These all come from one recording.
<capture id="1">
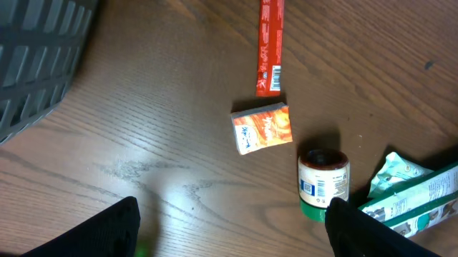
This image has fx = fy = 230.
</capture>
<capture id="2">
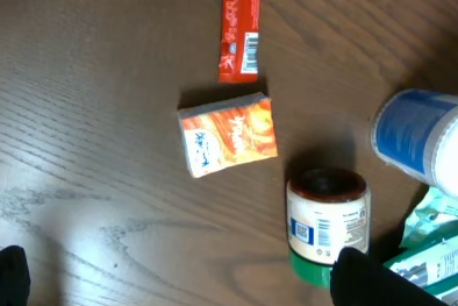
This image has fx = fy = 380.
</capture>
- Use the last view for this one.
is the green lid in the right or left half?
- right
